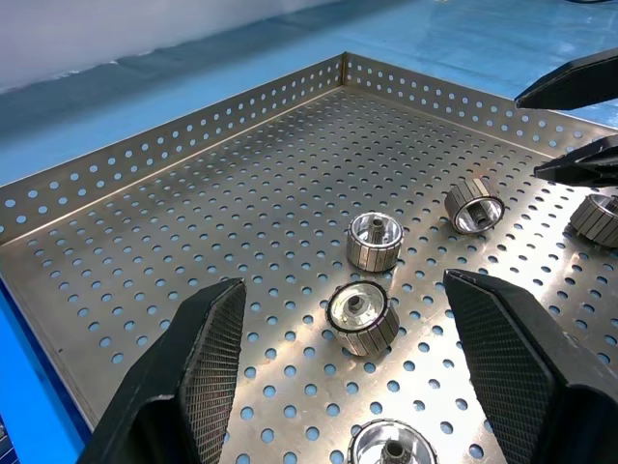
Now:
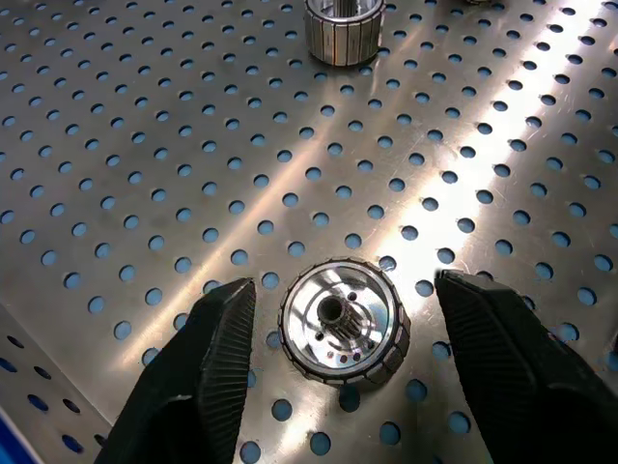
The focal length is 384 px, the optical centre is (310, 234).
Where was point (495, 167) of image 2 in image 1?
hidden
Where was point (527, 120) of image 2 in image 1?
hidden
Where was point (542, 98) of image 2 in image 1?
hidden
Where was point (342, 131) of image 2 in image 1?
hidden
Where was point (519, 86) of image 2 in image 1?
hidden
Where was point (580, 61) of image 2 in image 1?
[541, 283]
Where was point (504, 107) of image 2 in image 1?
hidden
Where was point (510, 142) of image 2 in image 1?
hidden
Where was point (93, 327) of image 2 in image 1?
hidden
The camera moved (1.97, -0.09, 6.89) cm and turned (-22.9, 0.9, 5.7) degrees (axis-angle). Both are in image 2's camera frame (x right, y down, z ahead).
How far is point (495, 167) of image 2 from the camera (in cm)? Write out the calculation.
In image 1: hidden, so can't triangulate
Depth by eye ≈ 16.9 cm
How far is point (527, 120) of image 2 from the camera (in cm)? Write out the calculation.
In image 1: hidden, so can't triangulate
Depth by eye ≈ 17.9 cm
